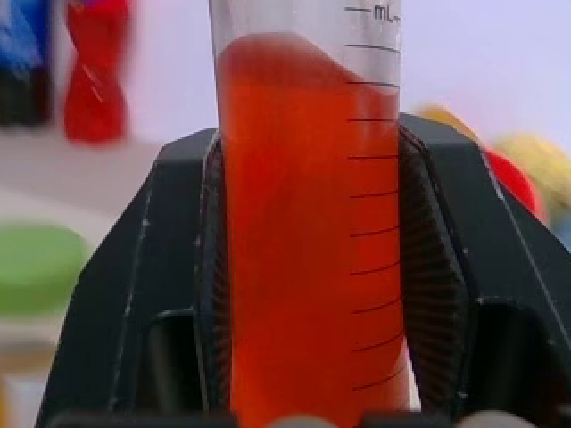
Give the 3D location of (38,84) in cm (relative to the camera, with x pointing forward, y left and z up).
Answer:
(69.8, 25.2, 13.1)

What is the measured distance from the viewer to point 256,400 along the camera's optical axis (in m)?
0.096

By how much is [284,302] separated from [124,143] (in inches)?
25.21

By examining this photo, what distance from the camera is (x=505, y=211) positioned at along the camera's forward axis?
77mm

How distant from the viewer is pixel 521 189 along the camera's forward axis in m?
0.486

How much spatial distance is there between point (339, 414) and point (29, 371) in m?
0.105

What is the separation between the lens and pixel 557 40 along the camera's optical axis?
0.580m

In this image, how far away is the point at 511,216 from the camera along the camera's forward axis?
76mm

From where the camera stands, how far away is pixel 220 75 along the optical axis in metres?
0.092

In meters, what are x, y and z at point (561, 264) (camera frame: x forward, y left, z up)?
(0.071, -0.027, -0.005)

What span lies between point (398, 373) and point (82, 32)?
62.1 centimetres

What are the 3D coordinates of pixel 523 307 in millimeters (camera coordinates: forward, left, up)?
(67, -22, -8)

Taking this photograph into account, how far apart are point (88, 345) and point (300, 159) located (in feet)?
0.115

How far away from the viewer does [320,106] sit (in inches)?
3.36

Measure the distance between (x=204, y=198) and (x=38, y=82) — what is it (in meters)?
0.674

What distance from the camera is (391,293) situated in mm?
94

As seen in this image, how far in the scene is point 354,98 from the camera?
86mm

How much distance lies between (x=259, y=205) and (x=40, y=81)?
26.35 inches
